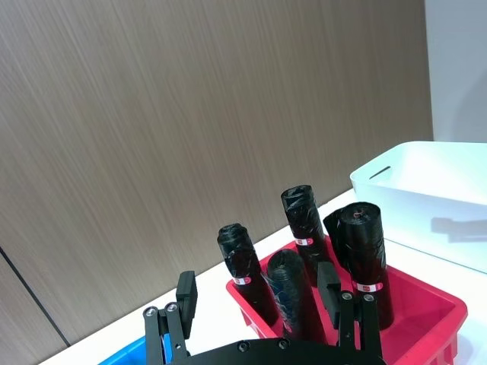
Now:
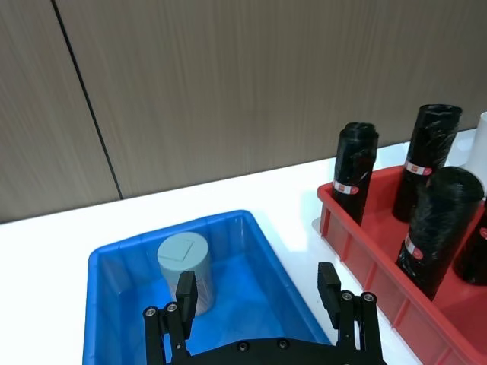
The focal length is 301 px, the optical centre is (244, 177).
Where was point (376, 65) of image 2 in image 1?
[262, 158]
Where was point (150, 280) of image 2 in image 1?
out of view
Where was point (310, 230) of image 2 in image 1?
[239, 322]
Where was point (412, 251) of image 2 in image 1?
[285, 326]
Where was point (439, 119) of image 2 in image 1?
[295, 199]
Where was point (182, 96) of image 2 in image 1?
[101, 238]
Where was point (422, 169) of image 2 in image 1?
[305, 241]
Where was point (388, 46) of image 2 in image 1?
[265, 142]
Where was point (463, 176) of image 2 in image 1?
[286, 256]
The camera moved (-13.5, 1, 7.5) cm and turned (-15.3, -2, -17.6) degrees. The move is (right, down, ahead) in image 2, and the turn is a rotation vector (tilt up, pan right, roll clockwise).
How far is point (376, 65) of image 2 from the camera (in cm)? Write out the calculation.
In image 1: (262, 158)
Lens distortion: small
With the camera's turn undone = (262, 158) rotated by (15.3, 2, 17.6) degrees = (292, 84)
Shift in x = 292 - 376 = -84 px
Pixels from centre = 292 - 244 = 48 px
Depth = (focal length · move right - pixels from centre · move ahead) / shift = (301 · (-13.5) - 48 · 7.5) / (-84) = (-4063.5 - 360) / (-84) = -4423.5 / (-84) = 52.7 cm
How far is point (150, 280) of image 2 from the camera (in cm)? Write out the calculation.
In image 1: out of view, so can't triangulate
Depth by eye ≈ 35.4 cm
